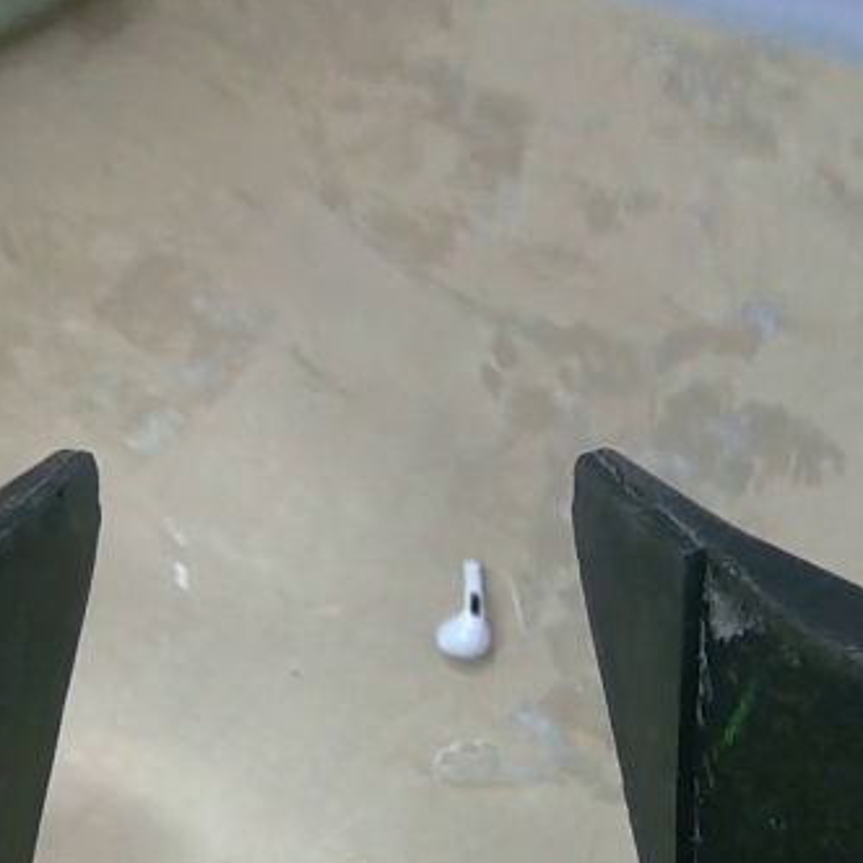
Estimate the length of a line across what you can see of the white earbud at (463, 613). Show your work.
Real size ≈ 3.2 cm
Opposite edges: (463, 565), (463, 658)
Size in pixels = 658 - 565 = 93 px
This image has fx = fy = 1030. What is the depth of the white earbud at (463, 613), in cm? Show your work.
Depth = focal length × real size / size in pixels = 1030 × 3.2 / 93 = 35.4 cm
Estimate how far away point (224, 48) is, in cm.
48.8
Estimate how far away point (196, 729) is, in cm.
32.6
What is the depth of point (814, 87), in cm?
42.9
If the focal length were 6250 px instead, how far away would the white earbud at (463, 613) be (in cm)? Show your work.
Depth = focal length × real size / size in pixels = 6250 × 3.2 / 93 = 215.1 cm
